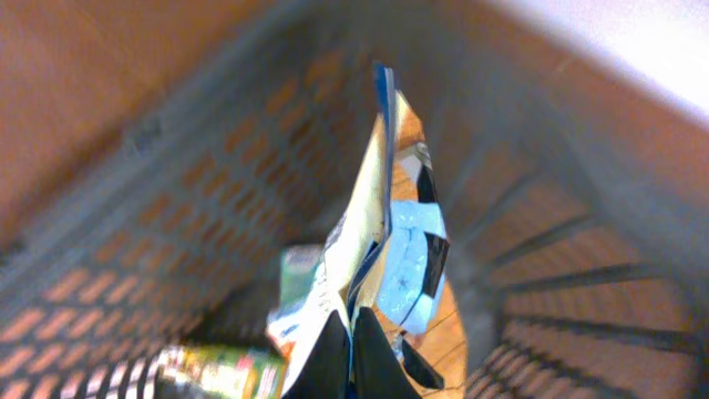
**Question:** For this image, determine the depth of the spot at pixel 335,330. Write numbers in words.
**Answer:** eight centimetres

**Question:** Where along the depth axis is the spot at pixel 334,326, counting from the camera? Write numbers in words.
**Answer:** eight centimetres

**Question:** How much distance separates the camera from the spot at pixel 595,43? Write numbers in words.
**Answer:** forty-four centimetres

